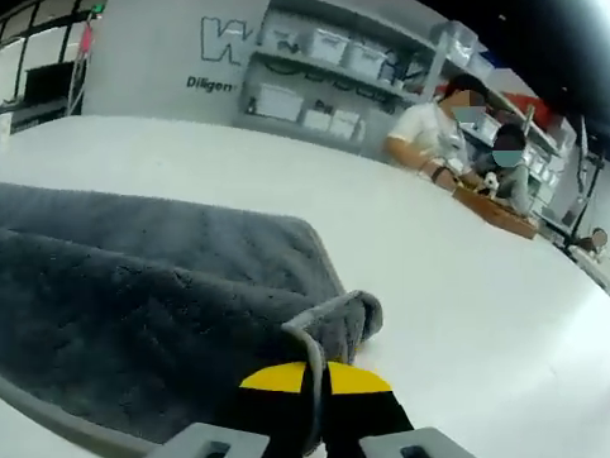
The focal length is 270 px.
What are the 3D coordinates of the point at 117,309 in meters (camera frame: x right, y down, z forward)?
(-0.110, 0.046, 0.123)

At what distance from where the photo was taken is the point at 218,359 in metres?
0.122

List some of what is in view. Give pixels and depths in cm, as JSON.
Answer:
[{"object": "towel we see shelves", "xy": [142, 305], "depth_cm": 12.8}, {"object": "counter", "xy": [458, 305], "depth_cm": 25.8}]

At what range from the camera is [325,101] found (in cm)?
249.9

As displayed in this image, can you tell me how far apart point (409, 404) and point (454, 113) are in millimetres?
1479

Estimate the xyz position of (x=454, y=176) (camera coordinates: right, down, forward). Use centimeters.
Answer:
(65.8, -23.8, 103.5)

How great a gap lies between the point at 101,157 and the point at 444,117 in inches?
57.60

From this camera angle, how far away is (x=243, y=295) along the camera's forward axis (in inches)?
6.01

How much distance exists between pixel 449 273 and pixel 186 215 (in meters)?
0.334

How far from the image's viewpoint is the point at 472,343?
0.663ft

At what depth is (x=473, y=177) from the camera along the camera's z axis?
1.221 meters

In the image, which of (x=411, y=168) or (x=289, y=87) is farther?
(x=289, y=87)

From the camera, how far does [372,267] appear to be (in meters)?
0.285

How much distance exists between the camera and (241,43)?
2.074m

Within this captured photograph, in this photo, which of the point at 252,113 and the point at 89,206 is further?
the point at 252,113

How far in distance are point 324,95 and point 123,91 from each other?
204.6cm

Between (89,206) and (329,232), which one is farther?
(329,232)

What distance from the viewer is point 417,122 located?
118.4 cm
